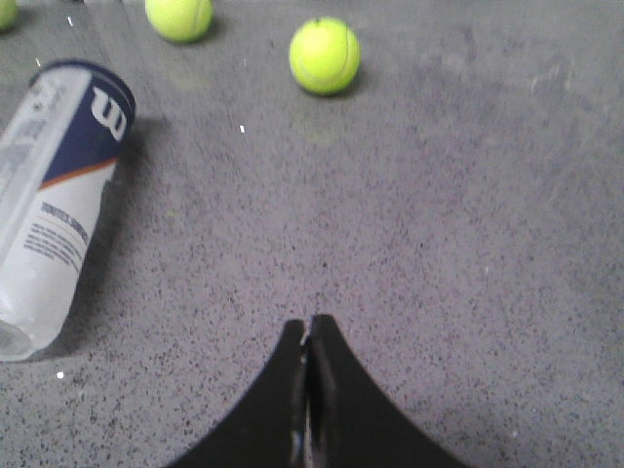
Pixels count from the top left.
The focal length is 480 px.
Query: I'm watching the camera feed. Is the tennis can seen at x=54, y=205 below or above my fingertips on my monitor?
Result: above
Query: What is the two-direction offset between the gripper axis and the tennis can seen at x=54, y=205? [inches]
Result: left by 6.2; down by 0.9
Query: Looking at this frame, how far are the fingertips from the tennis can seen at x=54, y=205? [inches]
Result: 9.6
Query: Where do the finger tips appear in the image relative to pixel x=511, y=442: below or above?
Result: above
